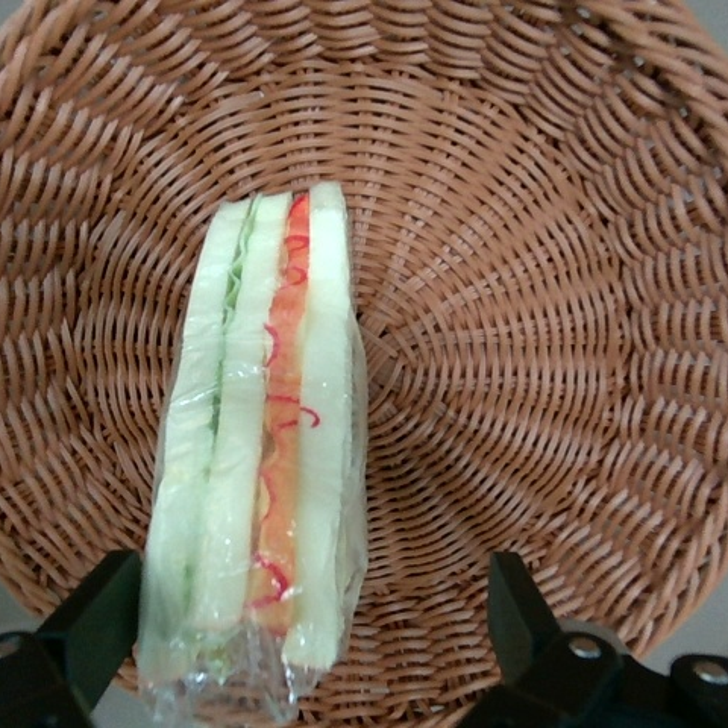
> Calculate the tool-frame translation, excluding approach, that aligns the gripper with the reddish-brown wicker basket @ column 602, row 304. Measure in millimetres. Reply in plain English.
To line the gripper up with the reddish-brown wicker basket @ column 602, row 304 in its own frame, it should move 104 mm to the right and 67 mm up.
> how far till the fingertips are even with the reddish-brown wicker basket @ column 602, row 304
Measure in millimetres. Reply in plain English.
The approach depth from the fingertips to the reddish-brown wicker basket @ column 602, row 304 is about 72 mm.
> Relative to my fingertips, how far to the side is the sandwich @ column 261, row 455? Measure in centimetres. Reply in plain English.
Seen from the wrist camera, the sandwich @ column 261, row 455 is offset from the fingertips by 1.4 cm to the left.
